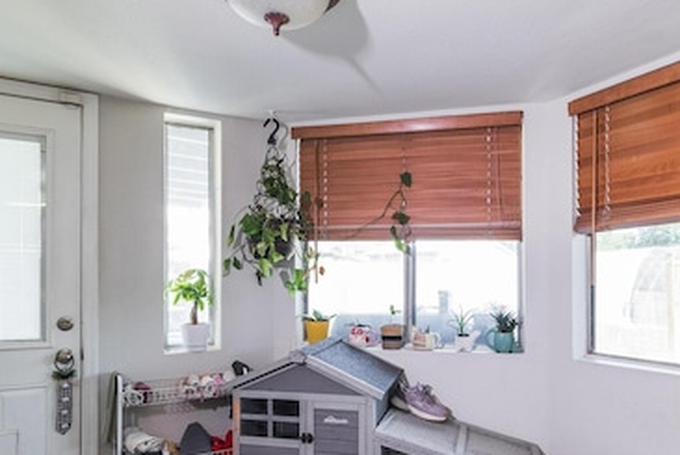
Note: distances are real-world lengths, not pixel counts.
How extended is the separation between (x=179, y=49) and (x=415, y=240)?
1392 mm

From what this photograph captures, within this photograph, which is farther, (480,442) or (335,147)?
(335,147)

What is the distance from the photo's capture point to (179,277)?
8.53 feet

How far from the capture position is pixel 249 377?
2.13 meters

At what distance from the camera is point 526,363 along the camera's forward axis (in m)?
2.31

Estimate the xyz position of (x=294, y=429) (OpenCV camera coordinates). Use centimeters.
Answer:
(-19, 89, 207)

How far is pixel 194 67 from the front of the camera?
2.17 meters

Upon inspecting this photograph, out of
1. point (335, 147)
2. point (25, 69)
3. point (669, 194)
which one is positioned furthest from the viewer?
point (335, 147)

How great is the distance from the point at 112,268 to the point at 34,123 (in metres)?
0.73

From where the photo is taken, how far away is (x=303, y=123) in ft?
9.22

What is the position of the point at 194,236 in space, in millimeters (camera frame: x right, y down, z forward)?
(-769, 66, 2696)

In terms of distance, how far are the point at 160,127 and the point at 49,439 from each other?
158cm

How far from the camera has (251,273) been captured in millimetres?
2738

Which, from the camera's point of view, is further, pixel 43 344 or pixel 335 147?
pixel 335 147

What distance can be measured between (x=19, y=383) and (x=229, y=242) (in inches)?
44.8

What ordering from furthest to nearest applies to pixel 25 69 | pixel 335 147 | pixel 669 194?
pixel 335 147 > pixel 25 69 > pixel 669 194

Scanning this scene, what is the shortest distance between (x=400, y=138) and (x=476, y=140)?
395 mm

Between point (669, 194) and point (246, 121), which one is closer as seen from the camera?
point (669, 194)

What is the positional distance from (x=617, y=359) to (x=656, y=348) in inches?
6.8

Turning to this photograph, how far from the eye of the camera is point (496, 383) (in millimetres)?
2328

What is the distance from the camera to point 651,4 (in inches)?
63.8

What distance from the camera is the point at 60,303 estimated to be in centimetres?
235

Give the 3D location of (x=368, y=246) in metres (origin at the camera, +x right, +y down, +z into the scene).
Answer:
(0.17, 0.11, 2.71)
